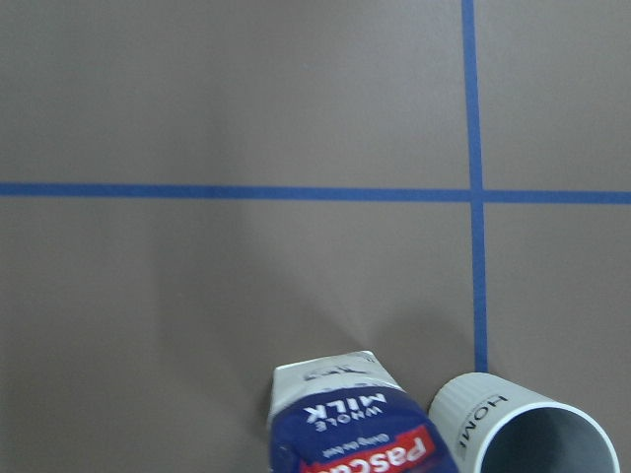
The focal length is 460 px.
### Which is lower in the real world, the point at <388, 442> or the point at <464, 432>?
The point at <464, 432> is lower.

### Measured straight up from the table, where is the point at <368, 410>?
It's 12.5 centimetres up.

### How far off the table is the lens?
The camera is at 34.2 centimetres.

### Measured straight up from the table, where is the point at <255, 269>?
It's 0.0 centimetres up.

